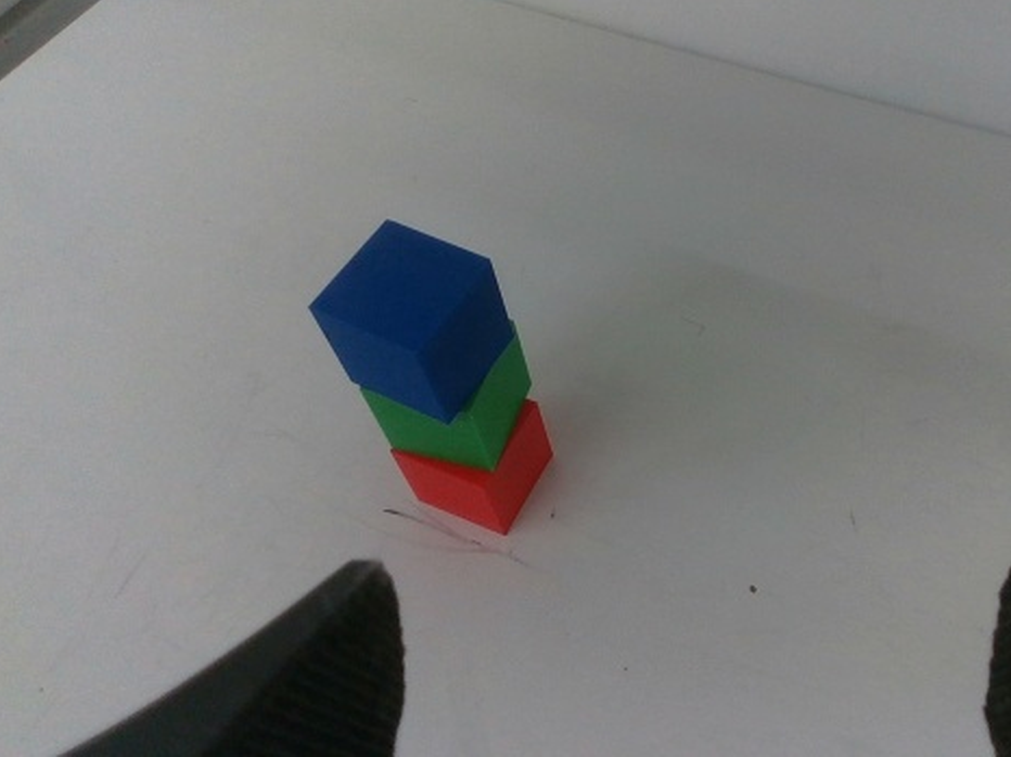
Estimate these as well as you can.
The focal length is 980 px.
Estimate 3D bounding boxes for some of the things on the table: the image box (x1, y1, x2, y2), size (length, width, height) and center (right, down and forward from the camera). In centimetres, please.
1. red cube: [393, 399, 553, 534]; [6.9, 4.0, 4.9]; [-0.9, 5.2, 47.2] cm

